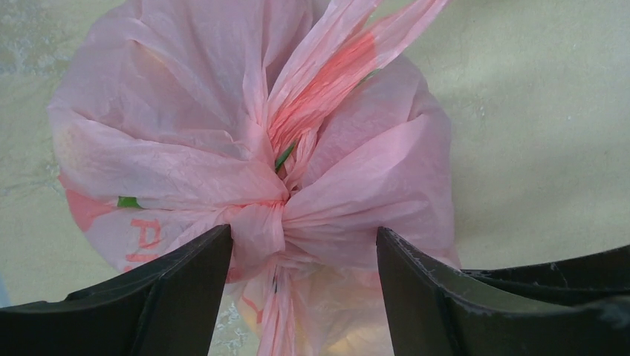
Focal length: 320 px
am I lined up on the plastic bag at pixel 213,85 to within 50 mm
no
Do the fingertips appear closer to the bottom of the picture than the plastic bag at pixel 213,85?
yes
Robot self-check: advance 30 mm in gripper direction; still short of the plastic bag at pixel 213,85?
yes
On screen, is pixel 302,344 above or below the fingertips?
below
